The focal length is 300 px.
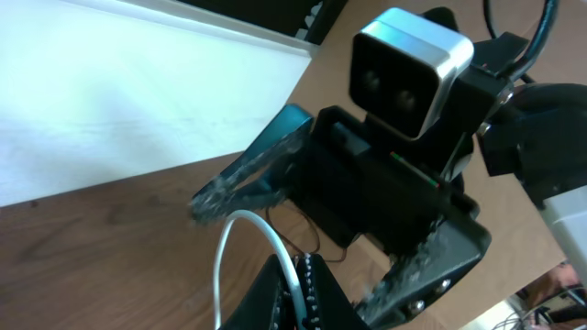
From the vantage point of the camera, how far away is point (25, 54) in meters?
0.368

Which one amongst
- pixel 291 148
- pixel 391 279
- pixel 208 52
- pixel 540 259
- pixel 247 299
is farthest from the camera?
pixel 540 259

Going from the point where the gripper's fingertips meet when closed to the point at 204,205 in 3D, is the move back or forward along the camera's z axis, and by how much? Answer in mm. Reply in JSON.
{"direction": "forward", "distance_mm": 38}

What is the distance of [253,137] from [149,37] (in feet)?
1.732

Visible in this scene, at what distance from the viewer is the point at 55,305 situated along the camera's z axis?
0.422 metres

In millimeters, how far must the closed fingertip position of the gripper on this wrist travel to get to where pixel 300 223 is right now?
783

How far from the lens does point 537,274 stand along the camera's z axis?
707 mm

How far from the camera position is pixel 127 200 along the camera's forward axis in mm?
619

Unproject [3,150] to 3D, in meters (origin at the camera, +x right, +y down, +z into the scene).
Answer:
(-0.422, -0.021, 0.426)

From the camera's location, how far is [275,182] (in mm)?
178

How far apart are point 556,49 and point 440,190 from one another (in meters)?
0.721

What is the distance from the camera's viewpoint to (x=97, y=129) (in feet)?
1.705

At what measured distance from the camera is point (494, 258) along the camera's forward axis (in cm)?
75.2

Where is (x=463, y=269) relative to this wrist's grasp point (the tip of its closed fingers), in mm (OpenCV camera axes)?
(70, 9, 26)

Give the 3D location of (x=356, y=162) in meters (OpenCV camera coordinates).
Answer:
(0.034, -0.002, 0.167)

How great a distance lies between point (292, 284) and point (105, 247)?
56.7 cm

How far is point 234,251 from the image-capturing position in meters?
0.664

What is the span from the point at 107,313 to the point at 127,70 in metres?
0.383

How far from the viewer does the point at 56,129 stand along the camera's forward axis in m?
0.462

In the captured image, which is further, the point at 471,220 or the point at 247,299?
the point at 471,220

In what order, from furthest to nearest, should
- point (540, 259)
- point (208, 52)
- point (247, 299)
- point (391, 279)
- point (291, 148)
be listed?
point (540, 259)
point (208, 52)
point (291, 148)
point (391, 279)
point (247, 299)

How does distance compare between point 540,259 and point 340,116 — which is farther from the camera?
point 540,259

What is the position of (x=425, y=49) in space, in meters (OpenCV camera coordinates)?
(0.047, -0.042, 0.109)

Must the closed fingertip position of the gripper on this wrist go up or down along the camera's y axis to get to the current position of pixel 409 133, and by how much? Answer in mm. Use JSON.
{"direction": "up", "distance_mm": 48}

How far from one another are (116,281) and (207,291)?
15.5 cm

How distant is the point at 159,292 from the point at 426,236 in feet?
1.690

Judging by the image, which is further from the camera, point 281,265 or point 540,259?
point 540,259
